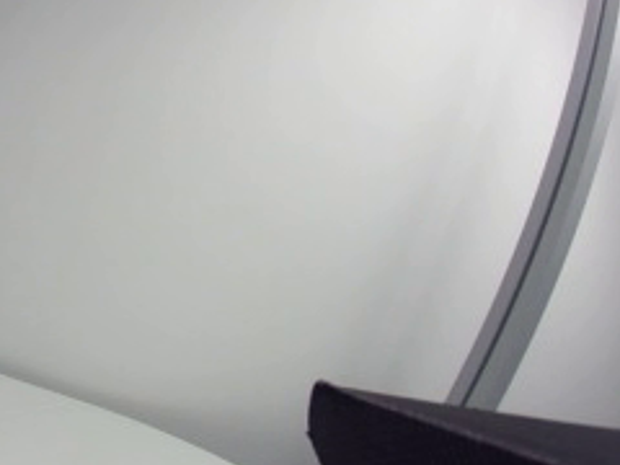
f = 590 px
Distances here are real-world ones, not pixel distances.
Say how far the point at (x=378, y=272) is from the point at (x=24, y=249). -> 52.1 centimeters
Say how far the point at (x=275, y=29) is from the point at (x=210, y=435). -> 60.3 centimeters
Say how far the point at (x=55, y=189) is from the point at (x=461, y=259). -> 64.4 centimeters
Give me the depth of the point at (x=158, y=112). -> 73.9 centimeters
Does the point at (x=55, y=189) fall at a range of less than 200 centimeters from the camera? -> yep
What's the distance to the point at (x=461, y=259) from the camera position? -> 96.4 centimeters
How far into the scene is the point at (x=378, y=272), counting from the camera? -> 90.7 centimeters
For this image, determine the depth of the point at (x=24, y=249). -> 70.4 centimeters
